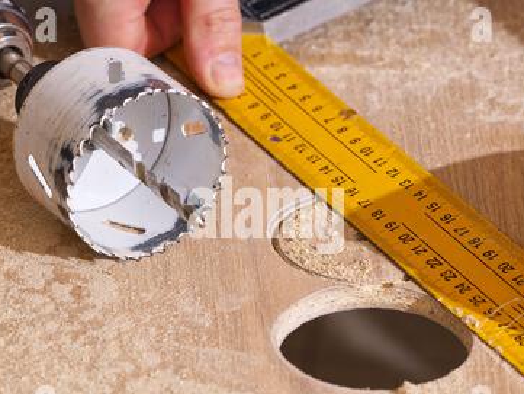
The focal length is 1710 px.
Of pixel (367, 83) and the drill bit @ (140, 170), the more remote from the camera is pixel (367, 83).
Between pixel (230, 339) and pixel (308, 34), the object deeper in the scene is pixel (308, 34).
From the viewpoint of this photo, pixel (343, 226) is 32.7in away.
